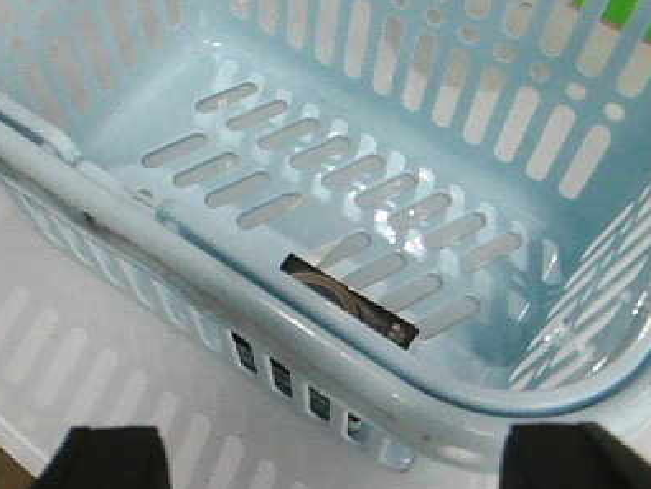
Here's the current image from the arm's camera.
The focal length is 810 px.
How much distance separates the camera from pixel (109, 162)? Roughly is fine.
The distance from the camera to pixel (109, 162) is 17 in.
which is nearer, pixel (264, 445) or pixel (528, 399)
Of the two, pixel (264, 445) and pixel (528, 399), the one nearest the camera is pixel (528, 399).
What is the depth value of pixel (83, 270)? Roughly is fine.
In camera coordinates, pixel (83, 270) has a depth of 17 in.
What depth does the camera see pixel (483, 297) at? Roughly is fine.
The camera's distance to pixel (483, 297) comes out to 16 in.
